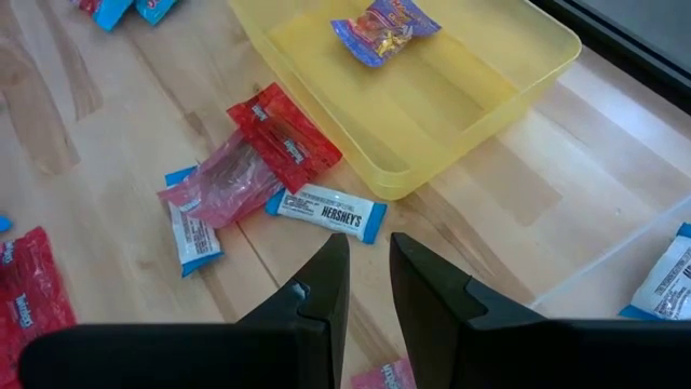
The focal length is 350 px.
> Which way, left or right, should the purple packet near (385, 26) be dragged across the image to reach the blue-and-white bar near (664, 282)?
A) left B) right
B)
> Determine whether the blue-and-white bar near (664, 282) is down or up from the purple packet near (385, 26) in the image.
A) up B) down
B)
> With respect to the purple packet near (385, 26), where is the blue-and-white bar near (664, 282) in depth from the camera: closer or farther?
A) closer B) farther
A)
